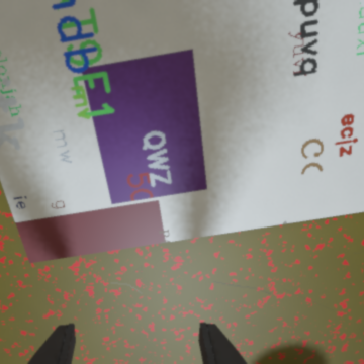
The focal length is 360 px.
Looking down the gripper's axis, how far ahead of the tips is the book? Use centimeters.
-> 2.0cm
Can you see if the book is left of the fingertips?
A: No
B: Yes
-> A
